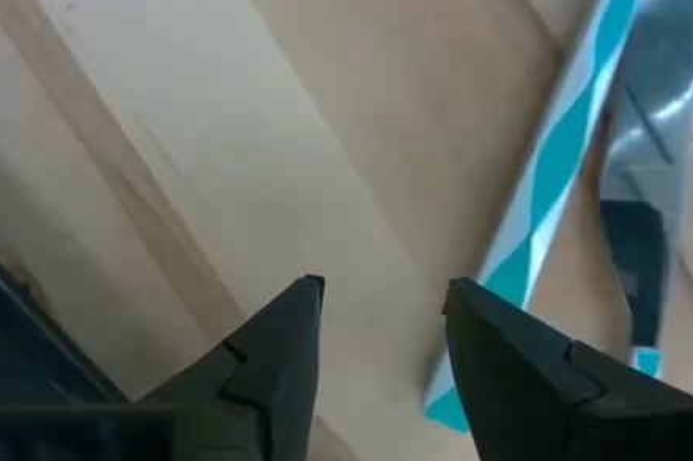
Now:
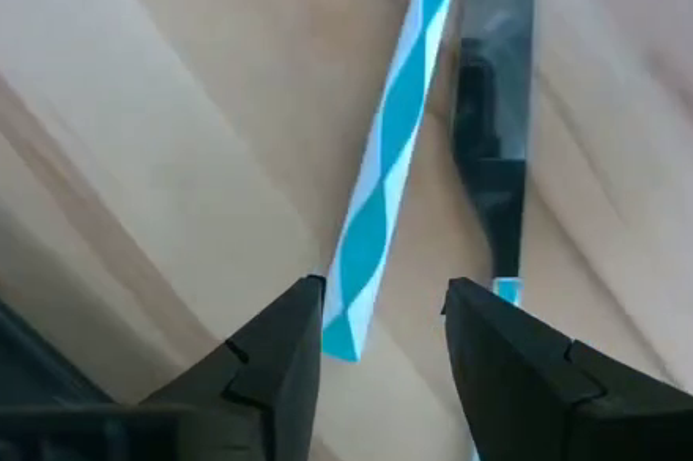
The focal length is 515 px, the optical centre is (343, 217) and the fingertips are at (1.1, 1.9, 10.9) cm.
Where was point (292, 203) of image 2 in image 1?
[414, 262]
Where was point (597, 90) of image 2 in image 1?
out of view
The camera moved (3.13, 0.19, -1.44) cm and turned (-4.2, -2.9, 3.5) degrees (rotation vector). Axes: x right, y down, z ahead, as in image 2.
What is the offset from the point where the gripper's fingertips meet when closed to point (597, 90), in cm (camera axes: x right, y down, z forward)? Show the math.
Same point in image 1: out of view, so can't triangulate
Depth by eye ≈ 11.9 cm
Right of the camera = (x − centre x) × depth / focal length = (597 − 343) × 11.9 / 515 = 5.9 cm
Down from the camera = (y − centre y) × depth / focal length = (90 − 217) × 11.9 / 515 = -2.9 cm
From the fingertips = (right, down, depth) − fingertips = (5.9, -2.9, 11.9) − (1.1, 1.9, 10.9) = (4.8, -4.8, 1.0) cm
Between the fingers? no
